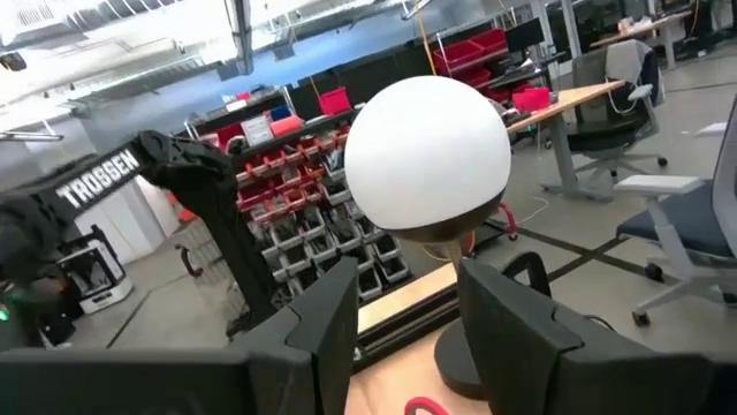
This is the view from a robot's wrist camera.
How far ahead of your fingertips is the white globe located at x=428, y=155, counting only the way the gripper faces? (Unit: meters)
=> 0.283 metres
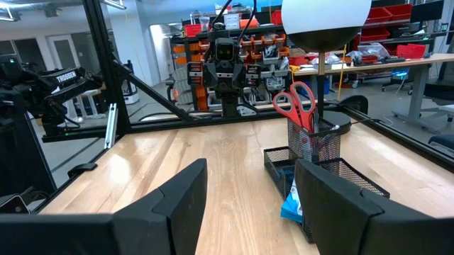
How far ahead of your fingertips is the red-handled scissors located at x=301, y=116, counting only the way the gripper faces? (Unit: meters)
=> 0.312 metres
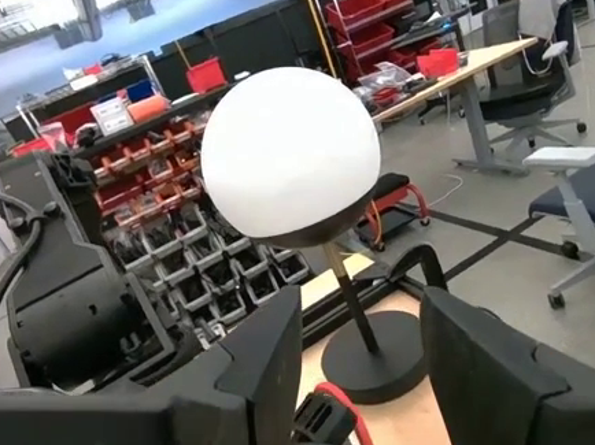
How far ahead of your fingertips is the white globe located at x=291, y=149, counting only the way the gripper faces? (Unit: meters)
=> 0.331 metres
